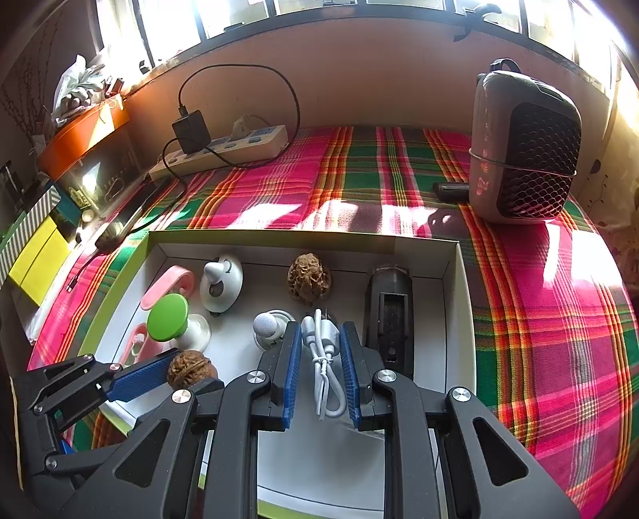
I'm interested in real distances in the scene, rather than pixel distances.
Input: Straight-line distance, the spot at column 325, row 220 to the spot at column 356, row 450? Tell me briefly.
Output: About 16.7 cm.
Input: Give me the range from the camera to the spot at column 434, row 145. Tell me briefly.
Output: Maybe 28.3 cm.
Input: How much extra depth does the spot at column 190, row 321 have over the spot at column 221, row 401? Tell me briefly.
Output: Roughly 7.9 cm farther from the camera.
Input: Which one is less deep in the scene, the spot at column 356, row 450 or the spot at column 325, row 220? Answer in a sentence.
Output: The spot at column 356, row 450 is closer.
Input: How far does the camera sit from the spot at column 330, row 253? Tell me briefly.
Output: Maybe 15.3 cm.
